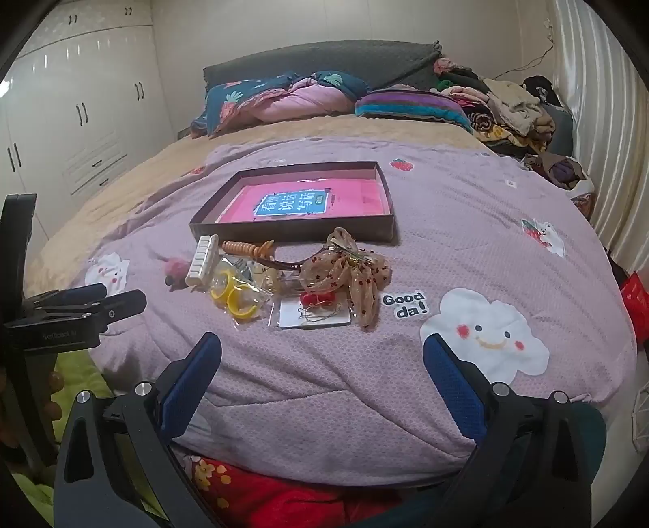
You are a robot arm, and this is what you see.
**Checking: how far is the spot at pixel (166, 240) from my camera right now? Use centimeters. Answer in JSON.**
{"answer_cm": 39.2}

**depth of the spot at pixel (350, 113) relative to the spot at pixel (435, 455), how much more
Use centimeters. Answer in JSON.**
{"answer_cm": 112.4}

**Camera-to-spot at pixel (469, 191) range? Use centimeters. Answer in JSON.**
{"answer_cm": 42.0}

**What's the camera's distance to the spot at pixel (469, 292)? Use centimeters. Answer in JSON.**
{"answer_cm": 24.4}

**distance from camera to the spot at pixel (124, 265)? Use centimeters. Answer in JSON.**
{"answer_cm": 36.2}

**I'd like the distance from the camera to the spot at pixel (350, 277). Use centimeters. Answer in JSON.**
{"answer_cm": 23.8}

